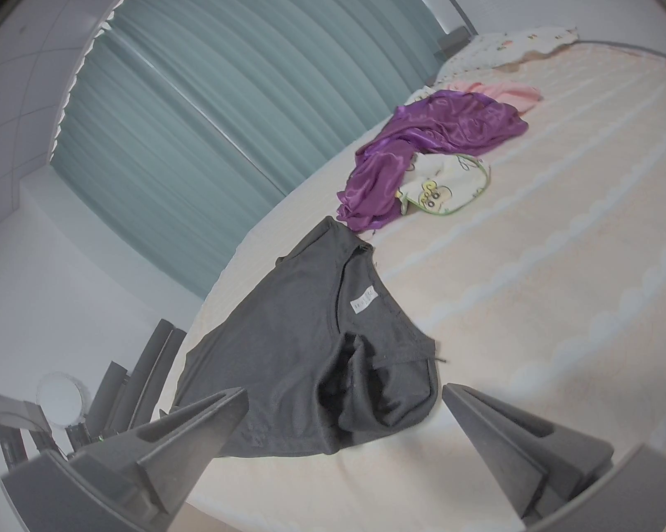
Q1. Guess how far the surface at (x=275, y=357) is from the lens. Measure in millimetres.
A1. Estimated at 248mm.

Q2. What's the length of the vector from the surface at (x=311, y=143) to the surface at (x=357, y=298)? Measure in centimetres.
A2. Around 154.1cm, point to point.

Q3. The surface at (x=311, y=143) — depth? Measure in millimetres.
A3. Close to 1451mm.

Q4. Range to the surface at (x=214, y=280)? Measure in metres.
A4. Its depth is about 2.197m.

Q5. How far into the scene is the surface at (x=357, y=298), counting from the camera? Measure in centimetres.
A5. Its depth is about 22.9cm.

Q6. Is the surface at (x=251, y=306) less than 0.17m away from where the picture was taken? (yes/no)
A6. No.

